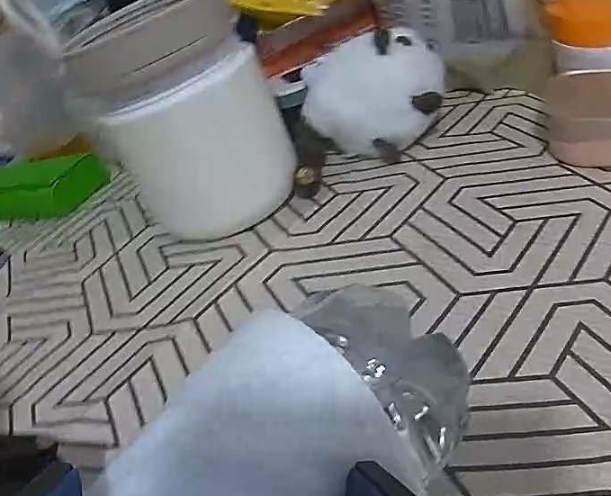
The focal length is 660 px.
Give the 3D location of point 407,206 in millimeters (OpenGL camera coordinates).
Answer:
(54, 23, -357)

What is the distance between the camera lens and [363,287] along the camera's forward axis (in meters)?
0.309

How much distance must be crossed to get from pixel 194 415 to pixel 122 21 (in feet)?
0.972

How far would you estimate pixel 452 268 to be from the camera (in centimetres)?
30.0

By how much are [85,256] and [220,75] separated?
161 mm

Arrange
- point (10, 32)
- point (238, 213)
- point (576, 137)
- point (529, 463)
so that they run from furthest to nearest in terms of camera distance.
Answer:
1. point (10, 32)
2. point (238, 213)
3. point (576, 137)
4. point (529, 463)

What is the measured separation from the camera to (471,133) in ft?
1.334

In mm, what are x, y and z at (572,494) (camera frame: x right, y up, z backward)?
(85, -73, -186)

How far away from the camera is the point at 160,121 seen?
0.340m

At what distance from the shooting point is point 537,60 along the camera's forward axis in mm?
413

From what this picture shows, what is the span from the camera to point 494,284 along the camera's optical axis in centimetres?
28.2

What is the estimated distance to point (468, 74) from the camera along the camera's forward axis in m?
0.441

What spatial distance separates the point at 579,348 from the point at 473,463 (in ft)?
0.209

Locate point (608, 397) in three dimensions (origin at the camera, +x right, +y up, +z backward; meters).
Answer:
(0.107, -0.048, -0.213)

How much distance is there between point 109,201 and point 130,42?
20.8 centimetres

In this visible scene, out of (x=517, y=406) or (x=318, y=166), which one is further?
(x=318, y=166)

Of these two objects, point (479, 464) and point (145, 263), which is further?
point (145, 263)

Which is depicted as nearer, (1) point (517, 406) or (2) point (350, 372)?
(2) point (350, 372)

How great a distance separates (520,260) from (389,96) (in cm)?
13.7

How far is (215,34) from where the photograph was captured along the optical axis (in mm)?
328

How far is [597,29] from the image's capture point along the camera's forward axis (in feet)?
1.191

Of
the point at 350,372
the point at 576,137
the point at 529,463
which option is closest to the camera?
the point at 350,372

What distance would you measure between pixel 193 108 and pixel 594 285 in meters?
0.211
